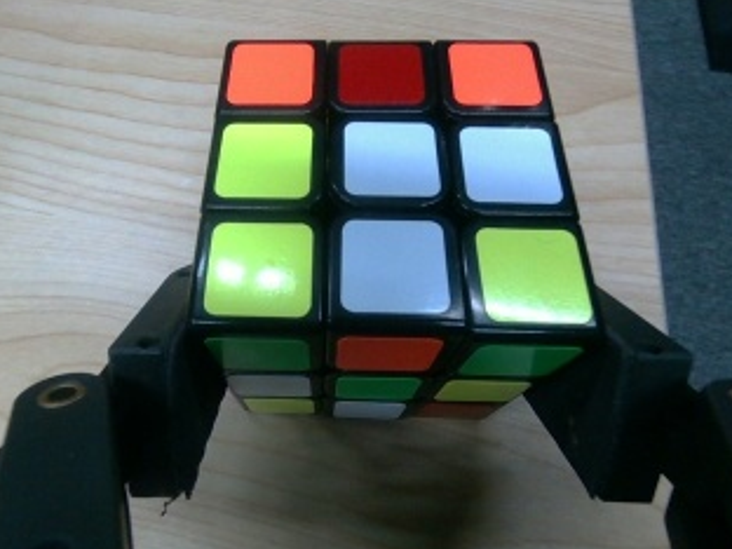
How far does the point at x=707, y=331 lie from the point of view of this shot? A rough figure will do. 86 centimeters
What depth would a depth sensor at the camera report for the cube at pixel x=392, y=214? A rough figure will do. 7 centimeters
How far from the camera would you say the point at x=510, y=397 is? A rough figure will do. 9 centimeters
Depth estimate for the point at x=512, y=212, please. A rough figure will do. 7 centimeters
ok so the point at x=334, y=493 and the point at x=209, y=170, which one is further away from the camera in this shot The point at x=334, y=493
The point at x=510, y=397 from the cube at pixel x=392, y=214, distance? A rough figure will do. 4 centimeters
